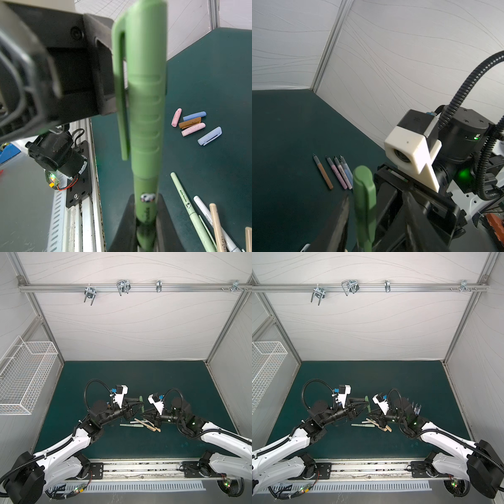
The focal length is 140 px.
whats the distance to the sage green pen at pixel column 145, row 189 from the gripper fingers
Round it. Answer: That's about 4 centimetres.
